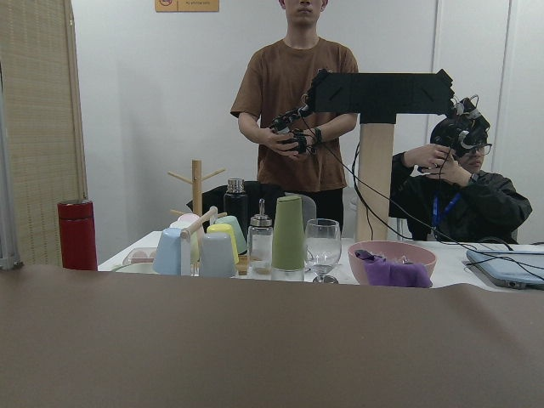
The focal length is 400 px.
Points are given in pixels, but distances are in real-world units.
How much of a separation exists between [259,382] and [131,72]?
251.3cm

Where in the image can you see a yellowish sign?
(187,4)

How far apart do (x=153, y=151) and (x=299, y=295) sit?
220.4cm

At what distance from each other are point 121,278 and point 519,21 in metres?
2.729

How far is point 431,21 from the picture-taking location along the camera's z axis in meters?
2.400

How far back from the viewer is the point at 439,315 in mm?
586

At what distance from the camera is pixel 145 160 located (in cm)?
263.5

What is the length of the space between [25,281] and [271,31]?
2.205 metres

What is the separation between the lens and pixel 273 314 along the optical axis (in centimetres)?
58.3

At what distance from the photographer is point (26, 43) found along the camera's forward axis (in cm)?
150.4

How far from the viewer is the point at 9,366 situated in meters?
0.441

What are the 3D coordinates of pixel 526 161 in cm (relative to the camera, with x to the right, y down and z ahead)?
(162.3, -28.4, 251.7)

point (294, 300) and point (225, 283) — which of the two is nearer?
point (294, 300)

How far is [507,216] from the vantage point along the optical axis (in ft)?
4.573

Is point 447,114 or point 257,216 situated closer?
point 257,216

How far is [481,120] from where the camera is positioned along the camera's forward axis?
125.8 centimetres

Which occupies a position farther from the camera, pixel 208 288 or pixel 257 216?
pixel 257 216

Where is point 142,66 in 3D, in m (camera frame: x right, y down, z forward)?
(-0.830, -0.892, 2.523)
